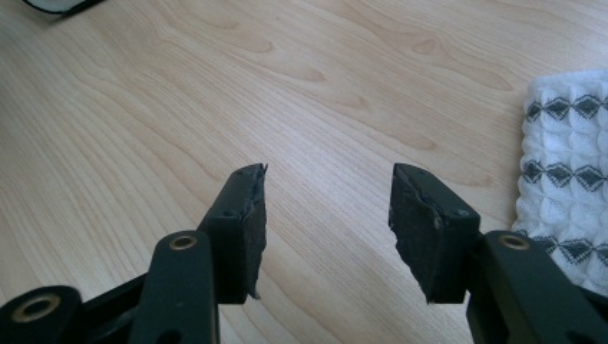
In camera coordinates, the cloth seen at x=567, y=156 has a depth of 141 mm.
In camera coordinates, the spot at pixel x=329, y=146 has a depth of 186 mm.
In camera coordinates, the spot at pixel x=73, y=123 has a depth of 235 mm.
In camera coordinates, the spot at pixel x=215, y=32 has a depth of 245 mm.
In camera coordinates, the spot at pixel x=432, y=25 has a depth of 208 mm.
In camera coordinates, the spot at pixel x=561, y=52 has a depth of 182 mm.
